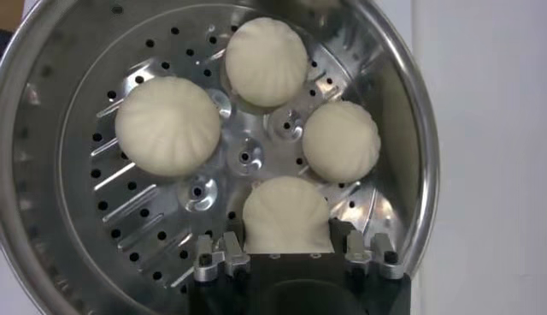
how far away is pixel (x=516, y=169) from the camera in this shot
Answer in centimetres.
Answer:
46.2 cm
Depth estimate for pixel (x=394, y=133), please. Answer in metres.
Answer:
0.251 m
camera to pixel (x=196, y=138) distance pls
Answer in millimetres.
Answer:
202 mm
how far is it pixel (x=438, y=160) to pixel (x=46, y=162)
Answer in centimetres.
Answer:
28.6 cm
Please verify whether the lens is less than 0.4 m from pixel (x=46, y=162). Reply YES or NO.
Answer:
YES
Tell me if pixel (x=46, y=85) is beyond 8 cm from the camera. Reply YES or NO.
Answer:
YES
